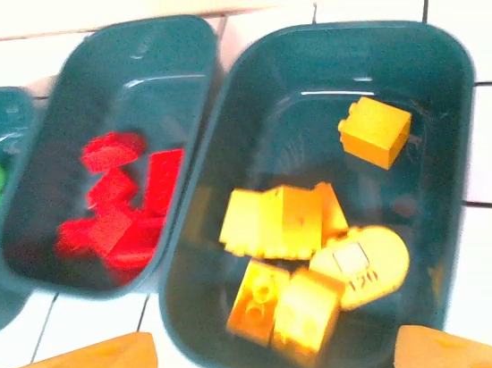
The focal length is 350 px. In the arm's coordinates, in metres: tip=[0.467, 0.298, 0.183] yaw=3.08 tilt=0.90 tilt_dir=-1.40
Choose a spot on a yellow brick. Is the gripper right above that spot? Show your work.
Yellow brick: at (375, 131)
Going straight down, the gripper lands at: (342, 359)
Offset right in the image: about 0.042 m
Offset up in the image: about 0.149 m
Image right, in the arm's axes = (cos(yaw), sin(yaw)) = (cos(3.08), sin(3.08)) = (-0.998, 0.062)
Image up, in the arm's axes = (-sin(yaw), cos(yaw)) = (-0.062, -0.998)
Move = offset right * image right + offset up * image up = 0.042 * (-0.998, 0.062) + 0.149 * (-0.062, -0.998) = (-0.051, -0.146) m
Goal = tip + move = (0.467, 0.298) + (-0.051, -0.146) = (0.416, 0.152) m
Distance to move = sqrt((-0.051)^2 + (-0.146)^2) = 0.155 m
Lined up (within 0.02 m)? 0.155 >= 0.02, so no
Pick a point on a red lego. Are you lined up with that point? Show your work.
Red lego: at (110, 151)
Going straight down, the gripper lands at: (342, 359)
Offset right in the image: about -0.187 m
Offset up in the image: about 0.181 m
Image right, in the arm's axes = (cos(yaw), sin(yaw)) = (cos(3.08), sin(3.08)) = (-0.998, 0.062)
Image up, in the arm's axes = (-sin(yaw), cos(yaw)) = (-0.062, -0.998)
Move = offset right * image right + offset up * image up = -0.187 * (-0.998, 0.062) + 0.181 * (-0.062, -0.998) = (0.175, -0.192) m
Goal = tip + move = (0.467, 0.298) + (0.175, -0.192) = (0.642, 0.106) m
Distance to move = sqrt(0.175^2 + (-0.192)^2) = 0.260 m
Lined up (within 0.02 m)? 0.260 >= 0.02, so no
